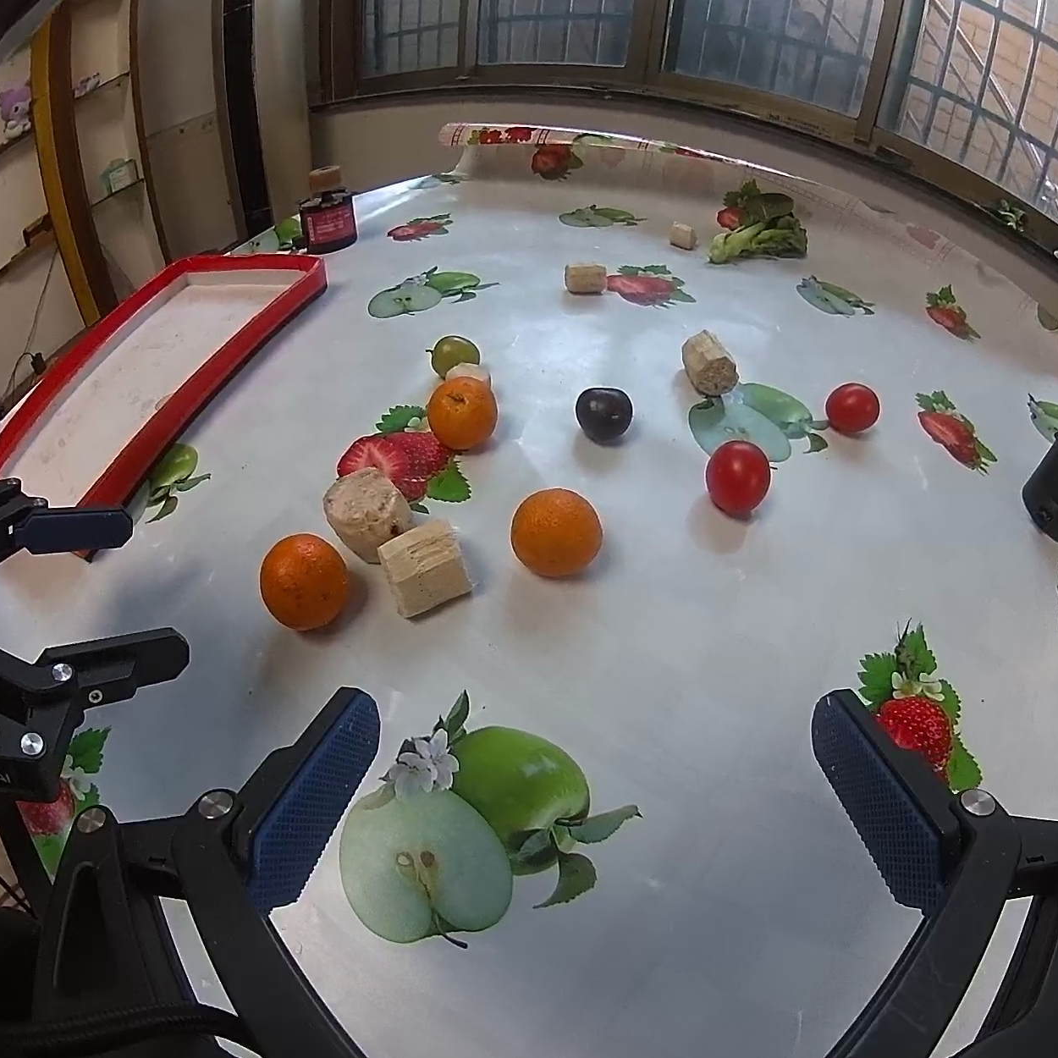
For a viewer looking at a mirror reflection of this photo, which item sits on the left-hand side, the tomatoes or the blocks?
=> The tomatoes.
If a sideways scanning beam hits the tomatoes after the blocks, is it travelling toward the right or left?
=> Right.
